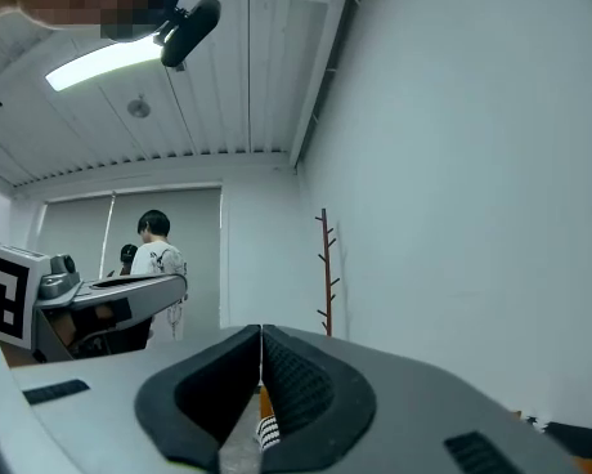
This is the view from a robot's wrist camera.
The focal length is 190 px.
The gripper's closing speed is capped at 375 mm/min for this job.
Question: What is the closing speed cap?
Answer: The closing speed is capped at 375 mm/min.

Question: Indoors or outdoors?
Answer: Indoors

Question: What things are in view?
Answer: Gripper jaws, people, coat stand, ceiling light, black-and-white marker

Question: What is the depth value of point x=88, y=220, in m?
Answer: 1.90

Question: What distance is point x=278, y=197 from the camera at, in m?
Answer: 2.46

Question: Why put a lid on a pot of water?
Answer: To help it boil faster

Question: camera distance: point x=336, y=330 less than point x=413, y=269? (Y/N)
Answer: N

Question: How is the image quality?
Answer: The image is a little soft, with a cool bluish-green tint.

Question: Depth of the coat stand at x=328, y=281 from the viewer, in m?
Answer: 1.47

